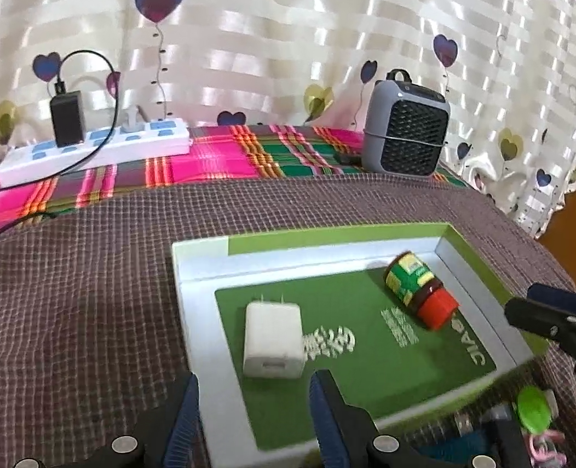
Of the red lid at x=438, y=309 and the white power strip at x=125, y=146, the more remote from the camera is the white power strip.
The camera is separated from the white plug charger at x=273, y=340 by 17.4 cm.
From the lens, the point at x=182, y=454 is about 7.4 cm away.
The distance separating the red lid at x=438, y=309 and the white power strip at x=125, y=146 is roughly 37.2 cm.
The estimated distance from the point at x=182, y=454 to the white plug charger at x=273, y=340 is 10.2 cm.
